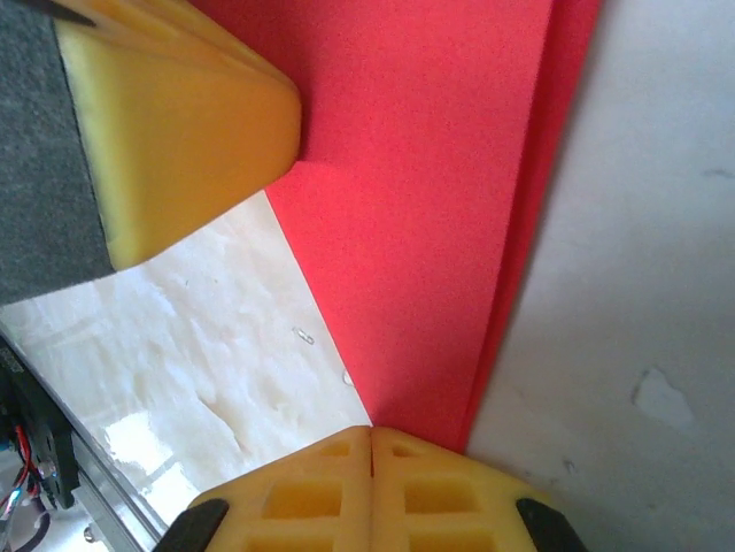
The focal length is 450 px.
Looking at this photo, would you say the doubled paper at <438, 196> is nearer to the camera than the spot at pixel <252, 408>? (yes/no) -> Yes.
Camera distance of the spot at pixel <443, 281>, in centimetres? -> About 7.4 centimetres.
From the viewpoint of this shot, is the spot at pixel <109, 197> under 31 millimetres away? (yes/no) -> No.
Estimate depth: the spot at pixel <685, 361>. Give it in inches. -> About 2.2 inches.
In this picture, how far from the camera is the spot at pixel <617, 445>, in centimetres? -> About 6.2 centimetres.
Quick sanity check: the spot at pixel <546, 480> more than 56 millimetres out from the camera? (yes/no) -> Yes.
